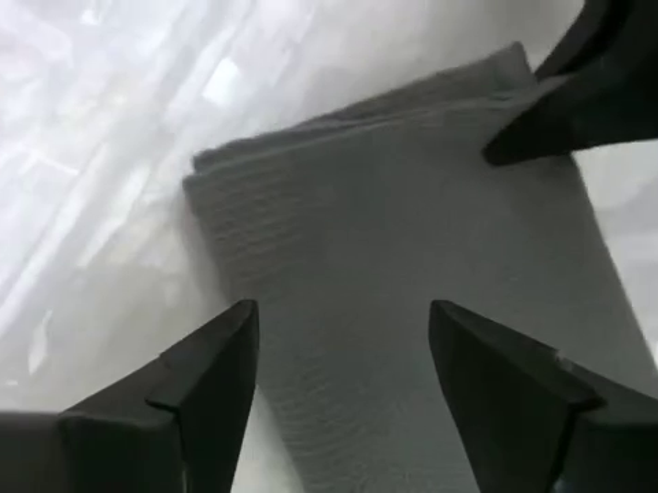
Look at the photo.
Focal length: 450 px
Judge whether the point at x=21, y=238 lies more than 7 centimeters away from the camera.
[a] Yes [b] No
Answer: [a] Yes
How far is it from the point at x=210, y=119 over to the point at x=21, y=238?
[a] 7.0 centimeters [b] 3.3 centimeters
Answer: [a] 7.0 centimeters
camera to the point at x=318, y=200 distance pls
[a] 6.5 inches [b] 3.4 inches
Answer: [a] 6.5 inches
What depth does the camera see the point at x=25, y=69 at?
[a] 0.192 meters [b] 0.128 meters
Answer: [b] 0.128 meters
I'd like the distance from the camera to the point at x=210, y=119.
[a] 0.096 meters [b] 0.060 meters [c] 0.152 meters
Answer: [c] 0.152 meters
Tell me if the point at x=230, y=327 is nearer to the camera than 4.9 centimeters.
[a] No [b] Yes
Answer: [a] No
